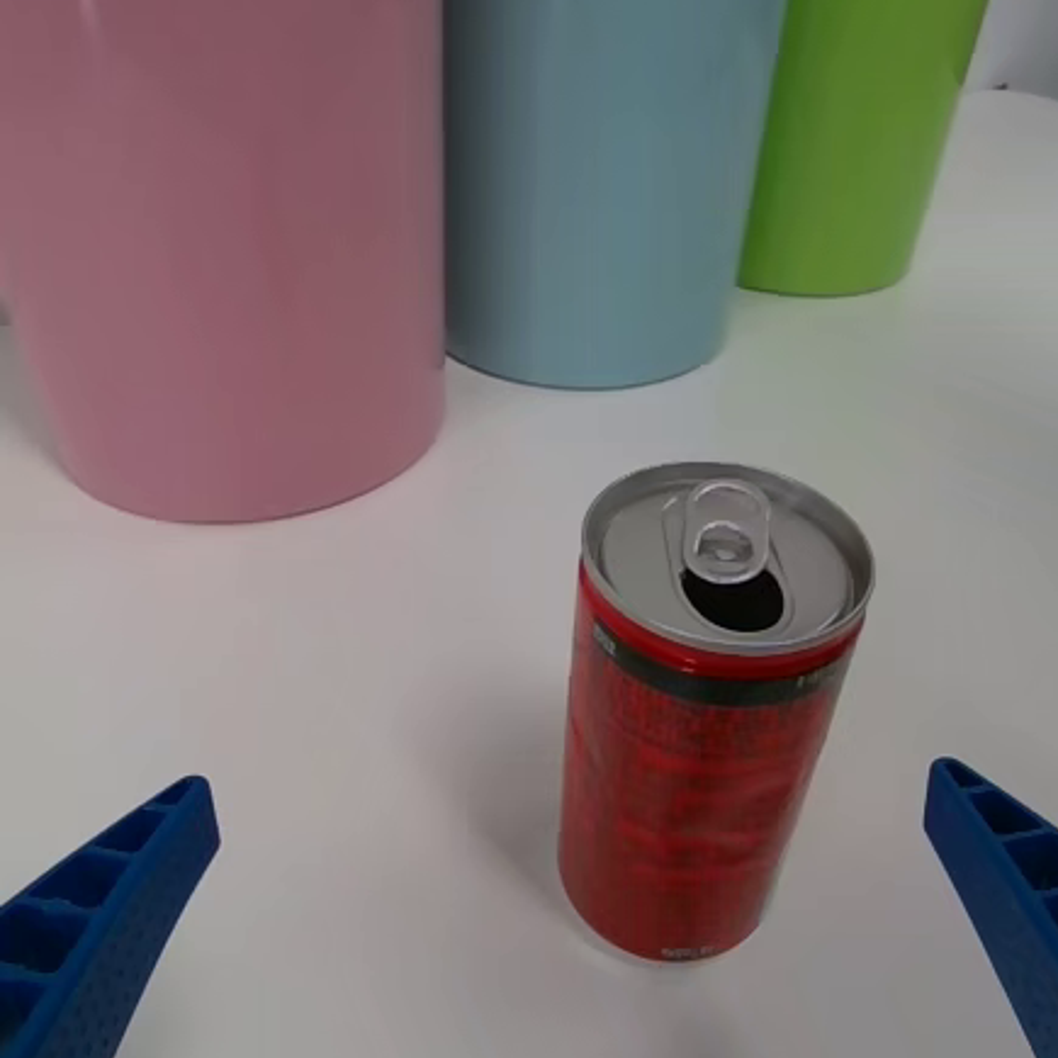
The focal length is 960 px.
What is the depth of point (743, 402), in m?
0.417
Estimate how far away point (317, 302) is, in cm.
29.7
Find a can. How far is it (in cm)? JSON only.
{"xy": [716, 713], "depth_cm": 16.2}
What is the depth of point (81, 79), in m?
0.243
